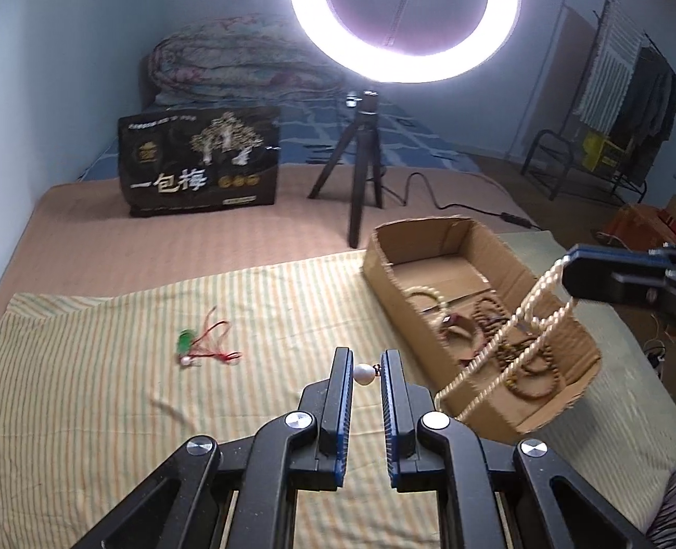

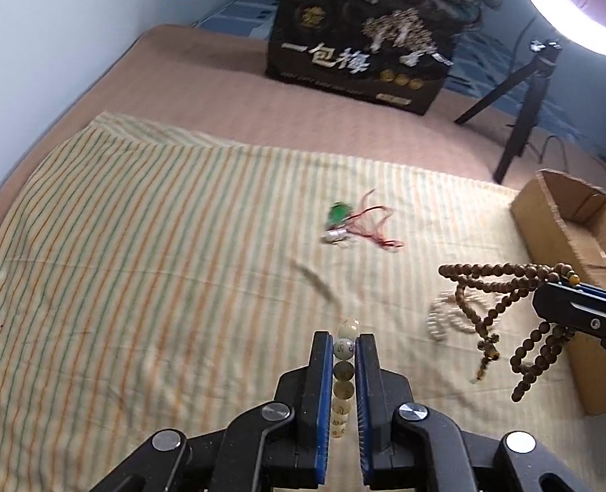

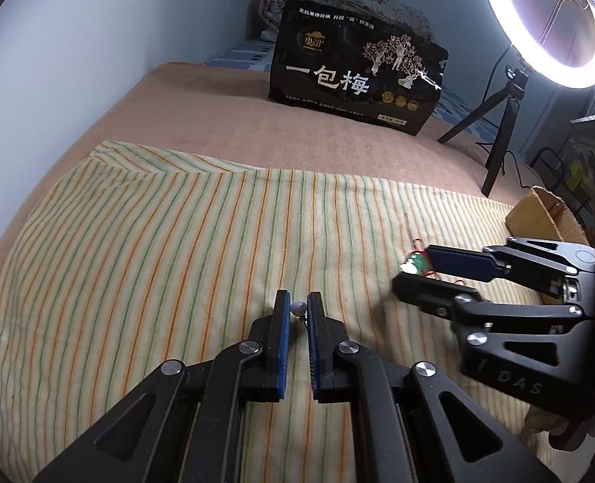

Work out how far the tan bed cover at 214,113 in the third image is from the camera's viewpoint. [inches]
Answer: Depth: 9.7 inches.
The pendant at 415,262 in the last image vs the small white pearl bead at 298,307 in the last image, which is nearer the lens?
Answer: The small white pearl bead is closest.
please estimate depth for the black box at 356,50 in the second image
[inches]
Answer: The camera is 15.2 inches from the black box at 356,50 in the second image.
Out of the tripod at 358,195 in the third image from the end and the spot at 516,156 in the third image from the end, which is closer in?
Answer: It's the tripod at 358,195 in the third image from the end.
